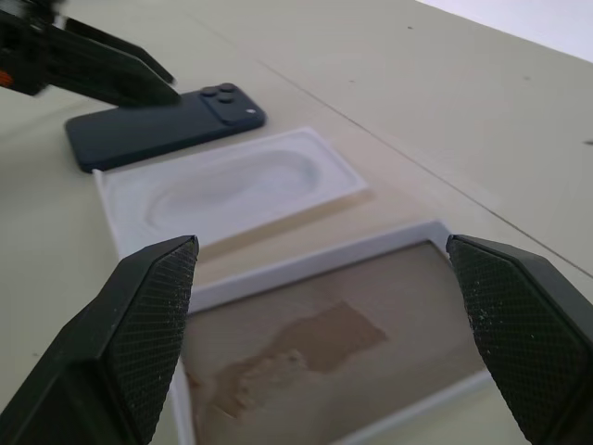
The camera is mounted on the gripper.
Question: is the camera less than 70 cm away from the spot at (294,117)
(a) Yes (b) No
Answer: (a) Yes

Question: how much further is the spot at (291,89) than the spot at (292,236) from the cam
(a) 27.2 cm (b) 49.0 cm (c) 15.1 cm
Answer: (c) 15.1 cm

Question: From the viewpoint of this shot, is the spot at (313,197) under 49 cm away?
(a) Yes (b) No
Answer: (a) Yes

